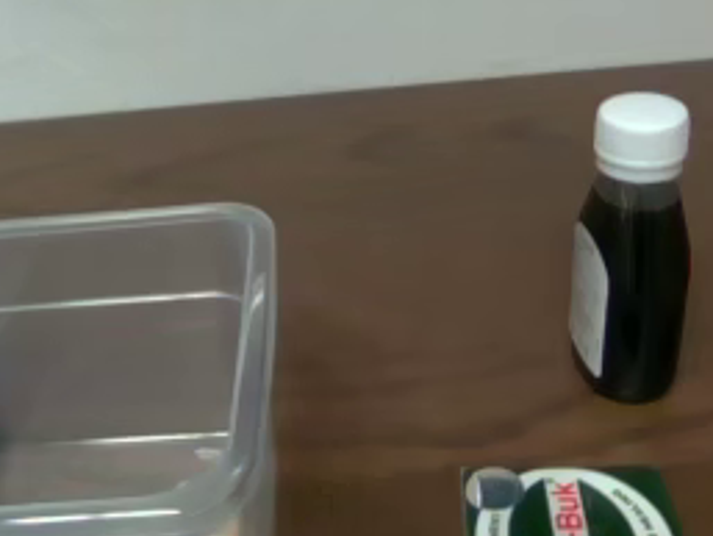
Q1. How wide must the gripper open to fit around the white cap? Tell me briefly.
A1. Probably around 1 in.

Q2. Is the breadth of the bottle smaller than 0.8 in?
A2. no

